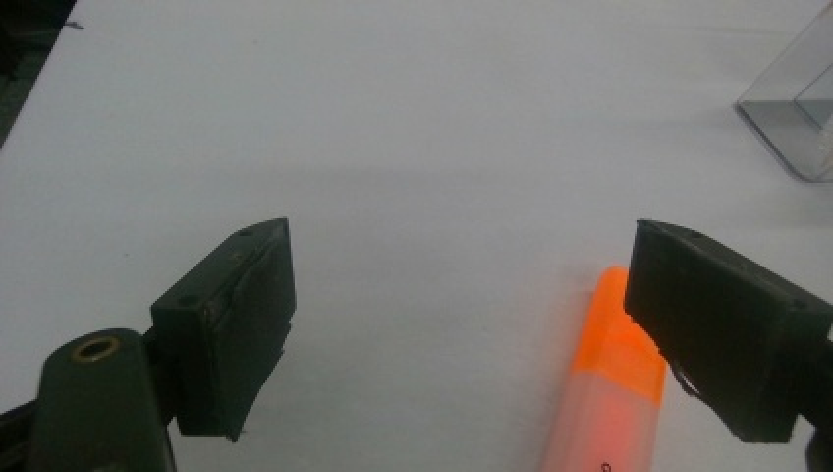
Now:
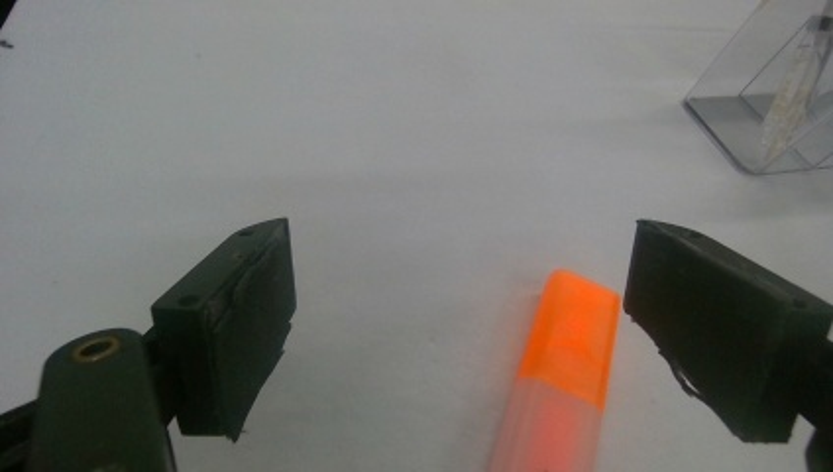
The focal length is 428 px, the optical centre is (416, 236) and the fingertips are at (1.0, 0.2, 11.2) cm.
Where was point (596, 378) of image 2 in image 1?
[653, 372]
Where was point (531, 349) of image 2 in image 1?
[586, 343]
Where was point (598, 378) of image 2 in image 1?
[655, 372]
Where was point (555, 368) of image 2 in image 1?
[612, 362]
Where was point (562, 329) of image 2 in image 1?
[619, 324]
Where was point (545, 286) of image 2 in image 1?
[598, 282]
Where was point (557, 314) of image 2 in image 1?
[613, 310]
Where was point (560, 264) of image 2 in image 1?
[613, 261]
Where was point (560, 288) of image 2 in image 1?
[615, 284]
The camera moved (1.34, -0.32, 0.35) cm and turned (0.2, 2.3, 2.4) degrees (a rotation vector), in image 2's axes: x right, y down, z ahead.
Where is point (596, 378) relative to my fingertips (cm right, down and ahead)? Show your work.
Same point in image 1: (653, 372)
Lens distortion: small
Corrected for the turn = (653, 372) rotated by (-0.2, -2.3, -2.4) degrees = (637, 361)
Disparity in x = 637 - 596 = 41 px
Pixels from centre = 637 - 416 = 221 px
Depth = (focal length × move right - pixels from centre × move ahead) / disparity = (428 × 1.34 - 221 × 0.35) / 41 = (573.52 - 77.35) / 41 = 496.17 / 41 = 12.1 cm
Right of the camera = (x - centre x) × depth / focal length = (596 - 416) × 12.1 / 428 = 5.1 cm
Down from the camera = (y - centre y) × depth / focal length = (378 - 236) × 12.1 / 428 = 4.0 cm
Offset = (right, down, depth) - fingertips = (5.1, 4.0, 12.1) - (1.0, 0.2, 11.2) = (4.1, 3.8, 0.9) cm
Between the fingers? no
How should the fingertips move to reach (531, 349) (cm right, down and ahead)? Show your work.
Same point in image 1: (586, 343)
Lens distortion: small
Corrected for the turn = (586, 343) rotated by (-0.2, -2.3, -2.4) degrees = (571, 336)
Disparity in x = 571 - 531 = 40 px
Pixels from centre = 571 - 416 = 155 px
Depth = (focal length × move right - pixels from centre × move ahead) / disparity = (428 × 1.34 - 155 × 0.35) / 40 = (573.52 - 54.25) / 40 = 519.27 / 40 = 13.0 cm
Right of the camera = (x - centre x) × depth / focal length = (531 - 416) × 13.0 / 428 = 3.5 cm
Down from the camera = (y - centre y) × depth / focal length = (349 - 236) × 13.0 / 428 = 3.4 cm
Offset = (right, down, depth) - fingertips = (3.5, 3.4, 13.0) - (1.0, 0.2, 11.2) = (2.5, 3.2, 1.8) cm
Between the fingers? no
